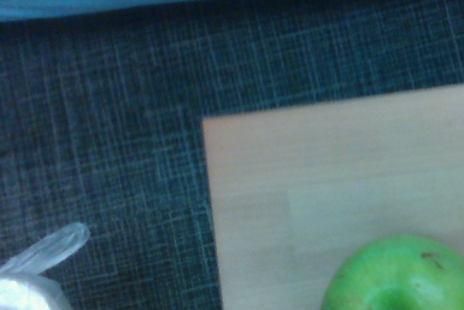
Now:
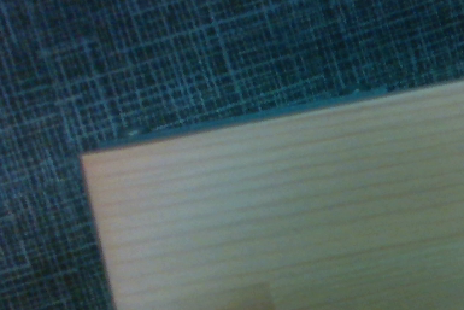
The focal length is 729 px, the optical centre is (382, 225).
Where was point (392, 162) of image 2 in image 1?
[355, 136]
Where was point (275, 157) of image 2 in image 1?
[296, 129]
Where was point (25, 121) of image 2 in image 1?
[128, 163]
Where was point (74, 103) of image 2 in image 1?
[165, 152]
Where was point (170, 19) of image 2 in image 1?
[244, 95]
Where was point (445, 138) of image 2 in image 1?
[383, 126]
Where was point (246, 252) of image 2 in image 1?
[278, 175]
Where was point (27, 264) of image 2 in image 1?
[114, 272]
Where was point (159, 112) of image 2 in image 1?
hidden
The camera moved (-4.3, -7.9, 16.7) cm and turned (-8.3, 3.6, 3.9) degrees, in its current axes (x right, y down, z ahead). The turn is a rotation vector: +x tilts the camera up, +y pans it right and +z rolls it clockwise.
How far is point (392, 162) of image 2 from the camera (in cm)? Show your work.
Same point in image 1: (355, 136)
Lens distortion: small
Without the rotation = (355, 136) rotated by (8.3, -3.6, -3.9) degrees = (298, 29)
Parallax in y = 29 - 162 = -133 px
Pixels from centre = 29 - 225 = -196 px
Depth = (focal length · move down - pixels from centre · move ahead) / parallax = (729 · (-7.9) - (-196) · 16.7) / (-133) = (-5759.1 - (-3273.2)) / (-133) = -2485.9 / (-133) = 18.7 cm
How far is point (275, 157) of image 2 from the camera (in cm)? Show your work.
Same point in image 1: (296, 129)
Lens distortion: small
Without the rotation = (296, 129) rotated by (8.3, -3.6, -3.9) degrees = (235, 25)
Parallax in y = 25 - 157 = -132 px
Pixels from centre = 25 - 225 = -200 px
Depth = (focal length · move down - pixels from centre · move ahead) / parallax = (729 · (-7.9) - (-200) · 16.7) / (-132) = (-5759.1 - (-3340)) / (-132) = -2419.1 / (-132) = 18.3 cm
